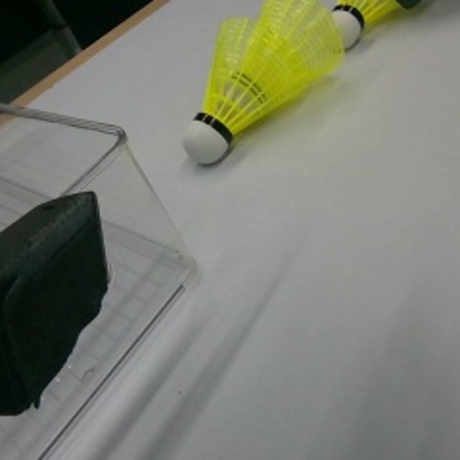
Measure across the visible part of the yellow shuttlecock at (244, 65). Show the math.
Physical span ≈ 5.6 cm
Endpoints: (219, 33), (276, 105)
Span in pixels = √((276 - 219)² + (105 - 33)²) = 92 px
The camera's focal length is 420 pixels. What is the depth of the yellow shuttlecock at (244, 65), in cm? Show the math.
Distance from the camera = focal length × physical span / span in pixels = 420 × 5.6 / 92 = 25.6 cm
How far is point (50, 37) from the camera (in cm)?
168.0
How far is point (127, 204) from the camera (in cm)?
15.3
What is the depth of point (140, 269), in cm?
16.8
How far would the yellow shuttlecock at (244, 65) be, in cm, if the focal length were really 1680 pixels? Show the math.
Distance from the camera = focal length × physical span / span in pixels = 1680 × 5.6 / 92 = 102.3 cm
